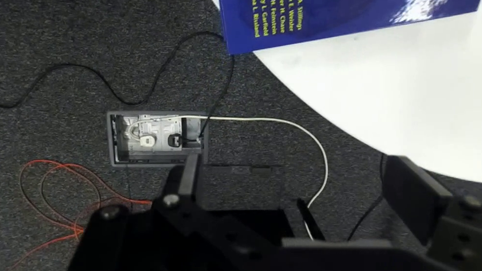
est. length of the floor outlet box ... 34.1 cm
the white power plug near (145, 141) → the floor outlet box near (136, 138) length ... 3.4 cm
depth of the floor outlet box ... 116.0 cm
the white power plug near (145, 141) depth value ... 116.8 cm
